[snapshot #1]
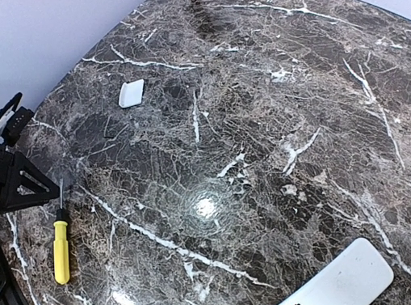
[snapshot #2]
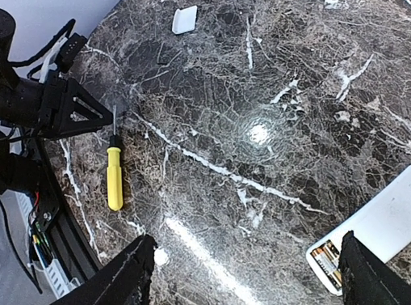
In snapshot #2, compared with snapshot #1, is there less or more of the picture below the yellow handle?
More
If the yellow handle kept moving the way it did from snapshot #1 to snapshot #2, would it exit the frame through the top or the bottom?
The top
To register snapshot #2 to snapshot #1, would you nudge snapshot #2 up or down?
Down
